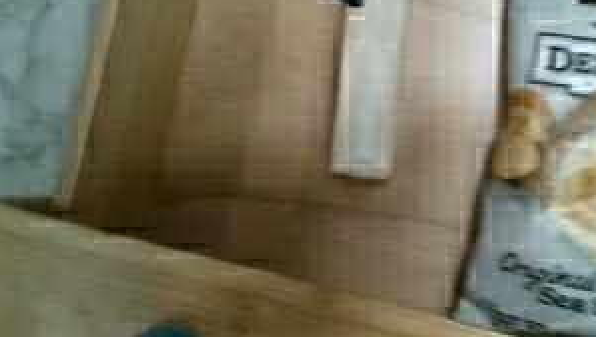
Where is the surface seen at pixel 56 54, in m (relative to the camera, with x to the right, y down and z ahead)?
(-0.149, -0.071, 0.396)

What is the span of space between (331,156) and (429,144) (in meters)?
0.058

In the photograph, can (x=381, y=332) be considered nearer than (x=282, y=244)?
Yes

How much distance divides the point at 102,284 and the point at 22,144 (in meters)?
0.189

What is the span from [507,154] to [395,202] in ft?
0.216

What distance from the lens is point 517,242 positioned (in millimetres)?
284

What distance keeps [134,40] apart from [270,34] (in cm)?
8.3

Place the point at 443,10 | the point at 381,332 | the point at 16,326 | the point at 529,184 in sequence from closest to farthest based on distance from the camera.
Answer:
the point at 381,332 → the point at 16,326 → the point at 529,184 → the point at 443,10

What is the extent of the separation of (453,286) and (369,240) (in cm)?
5.0

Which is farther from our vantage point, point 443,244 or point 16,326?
point 443,244

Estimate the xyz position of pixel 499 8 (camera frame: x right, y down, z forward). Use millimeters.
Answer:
(108, -86, 322)

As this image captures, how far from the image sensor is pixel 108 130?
282 millimetres

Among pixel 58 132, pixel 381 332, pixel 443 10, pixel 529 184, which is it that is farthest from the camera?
pixel 58 132

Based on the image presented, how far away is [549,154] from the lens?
0.279 metres

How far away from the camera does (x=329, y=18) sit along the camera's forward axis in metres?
0.337

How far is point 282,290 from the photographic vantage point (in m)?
0.233

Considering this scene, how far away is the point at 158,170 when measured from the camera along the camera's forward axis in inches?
13.60

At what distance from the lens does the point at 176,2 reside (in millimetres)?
320

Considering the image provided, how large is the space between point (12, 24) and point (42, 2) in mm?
24

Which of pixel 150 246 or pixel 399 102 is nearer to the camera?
pixel 150 246

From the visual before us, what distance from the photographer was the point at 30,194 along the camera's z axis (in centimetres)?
39.6

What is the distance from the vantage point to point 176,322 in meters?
0.240

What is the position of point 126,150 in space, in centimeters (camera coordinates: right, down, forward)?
(-8.1, -0.9, 30.2)
